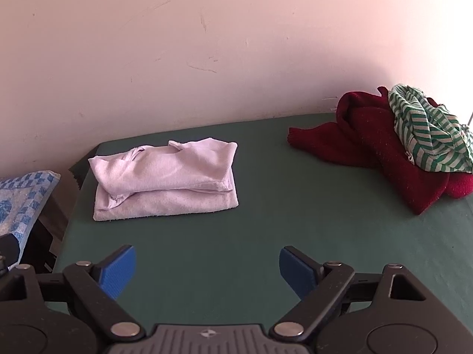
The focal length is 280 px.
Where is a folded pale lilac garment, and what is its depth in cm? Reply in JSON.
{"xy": [168, 181], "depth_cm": 43.7}
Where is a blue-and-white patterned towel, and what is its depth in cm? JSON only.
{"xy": [3, 210], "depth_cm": 50.4}
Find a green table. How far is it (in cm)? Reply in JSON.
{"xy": [284, 222], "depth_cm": 39.7}
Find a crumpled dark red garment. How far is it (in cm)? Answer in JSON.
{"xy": [377, 147], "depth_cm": 41.0}
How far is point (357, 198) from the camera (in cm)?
40.7
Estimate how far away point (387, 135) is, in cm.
40.9
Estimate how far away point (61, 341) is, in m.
0.048
